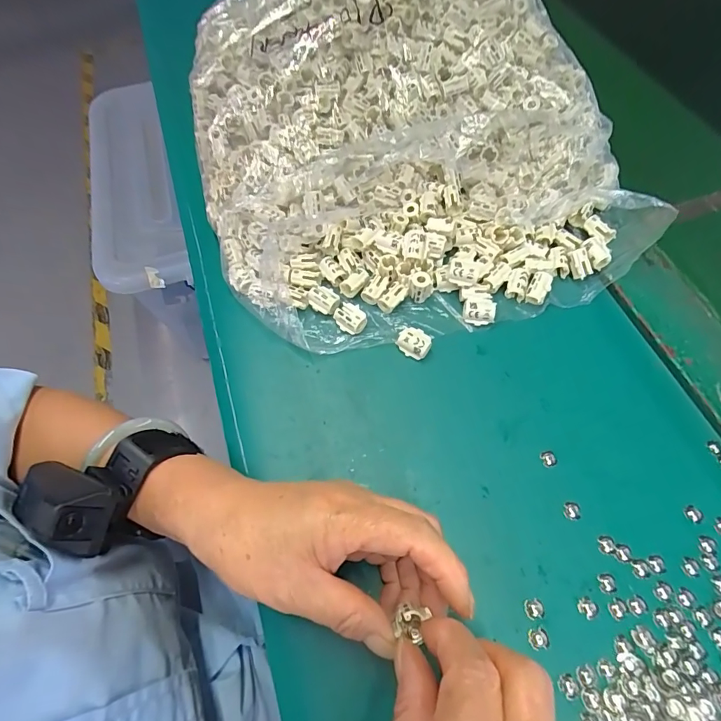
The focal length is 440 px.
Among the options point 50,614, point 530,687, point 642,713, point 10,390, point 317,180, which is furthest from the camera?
point 317,180

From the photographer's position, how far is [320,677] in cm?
24.0

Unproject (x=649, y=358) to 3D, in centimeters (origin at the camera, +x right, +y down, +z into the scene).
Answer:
(20.5, -0.1, 30.9)

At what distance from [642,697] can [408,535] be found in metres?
0.15

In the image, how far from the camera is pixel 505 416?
0.963 feet

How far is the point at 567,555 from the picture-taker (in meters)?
0.25

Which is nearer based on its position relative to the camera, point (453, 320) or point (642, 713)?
point (642, 713)

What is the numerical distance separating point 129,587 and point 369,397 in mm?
176

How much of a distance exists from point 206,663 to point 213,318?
0.25m

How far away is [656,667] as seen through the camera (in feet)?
0.74

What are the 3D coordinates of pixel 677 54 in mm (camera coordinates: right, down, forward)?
(896, -864, 1232)

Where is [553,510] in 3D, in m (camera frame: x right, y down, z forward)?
(0.117, 0.091, 0.264)

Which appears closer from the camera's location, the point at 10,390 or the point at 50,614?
the point at 50,614

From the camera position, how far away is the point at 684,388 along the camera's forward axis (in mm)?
295

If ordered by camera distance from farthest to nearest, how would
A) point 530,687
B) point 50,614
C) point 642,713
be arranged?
point 642,713, point 50,614, point 530,687

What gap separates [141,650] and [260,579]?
7.8 centimetres

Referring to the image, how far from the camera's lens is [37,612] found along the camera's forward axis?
183 mm

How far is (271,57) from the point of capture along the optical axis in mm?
378

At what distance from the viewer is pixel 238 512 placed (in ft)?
0.69

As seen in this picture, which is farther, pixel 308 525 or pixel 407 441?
pixel 407 441

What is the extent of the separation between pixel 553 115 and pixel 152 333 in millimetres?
1222

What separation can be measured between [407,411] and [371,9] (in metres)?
0.34

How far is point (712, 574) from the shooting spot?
24.6 cm
